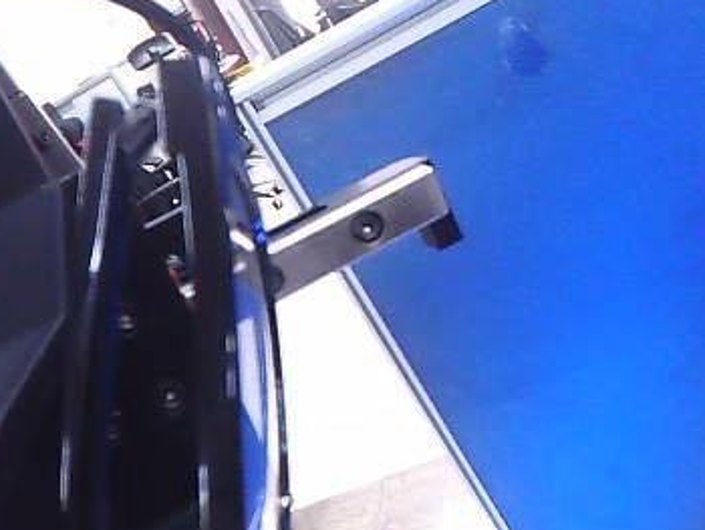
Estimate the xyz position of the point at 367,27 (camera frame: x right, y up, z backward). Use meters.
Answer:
(0.007, 0.114, -0.444)

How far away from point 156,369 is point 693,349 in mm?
394

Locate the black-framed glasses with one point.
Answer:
(216, 424)

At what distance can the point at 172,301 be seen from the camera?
0.151 m

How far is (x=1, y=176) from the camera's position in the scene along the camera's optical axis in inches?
5.73

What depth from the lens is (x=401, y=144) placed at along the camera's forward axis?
46.1 centimetres

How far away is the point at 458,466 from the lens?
538mm

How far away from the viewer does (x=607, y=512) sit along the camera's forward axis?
1.747ft

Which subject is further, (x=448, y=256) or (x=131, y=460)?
(x=448, y=256)

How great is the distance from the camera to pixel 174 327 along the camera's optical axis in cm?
15.1

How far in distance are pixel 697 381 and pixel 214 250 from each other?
0.446m

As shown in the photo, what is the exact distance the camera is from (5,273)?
130 mm

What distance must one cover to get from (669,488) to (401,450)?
76.27 inches

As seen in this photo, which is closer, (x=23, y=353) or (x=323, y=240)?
(x=23, y=353)

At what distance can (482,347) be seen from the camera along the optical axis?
0.500 meters

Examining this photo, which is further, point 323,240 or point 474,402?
point 474,402

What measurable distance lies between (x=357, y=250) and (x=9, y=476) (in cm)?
8.5

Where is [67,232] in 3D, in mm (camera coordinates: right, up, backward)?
(-42, 5, -136)

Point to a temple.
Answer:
(97, 424)
